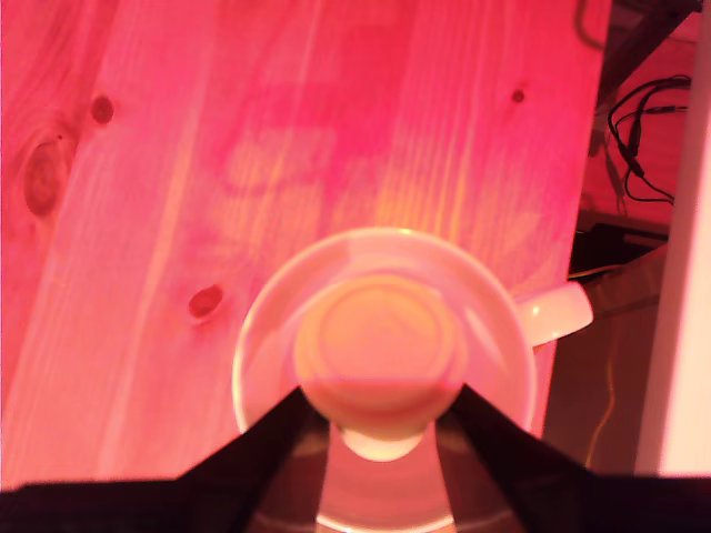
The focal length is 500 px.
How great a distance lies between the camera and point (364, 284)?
0.345ft

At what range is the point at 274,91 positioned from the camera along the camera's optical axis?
23.0 centimetres

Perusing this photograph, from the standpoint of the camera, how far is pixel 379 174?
22.4cm

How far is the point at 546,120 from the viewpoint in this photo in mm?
224

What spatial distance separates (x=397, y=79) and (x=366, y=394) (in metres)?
0.176

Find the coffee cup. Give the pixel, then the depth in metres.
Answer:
[277,323], 0.144 metres

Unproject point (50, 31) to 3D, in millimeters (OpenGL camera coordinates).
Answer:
(-146, 114, -238)

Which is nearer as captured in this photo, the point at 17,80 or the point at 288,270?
the point at 288,270

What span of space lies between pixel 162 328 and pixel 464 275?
0.142m

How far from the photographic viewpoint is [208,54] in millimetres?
233

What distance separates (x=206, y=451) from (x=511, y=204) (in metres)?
0.169

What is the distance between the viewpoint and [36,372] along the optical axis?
0.220 meters

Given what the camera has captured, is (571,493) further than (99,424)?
No

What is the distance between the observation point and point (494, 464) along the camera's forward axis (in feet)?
0.262

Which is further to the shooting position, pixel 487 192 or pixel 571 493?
pixel 487 192

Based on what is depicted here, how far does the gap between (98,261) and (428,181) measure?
0.496ft

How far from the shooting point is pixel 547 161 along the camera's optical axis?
22.2cm

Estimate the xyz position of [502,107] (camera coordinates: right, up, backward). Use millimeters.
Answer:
(64, 73, -225)
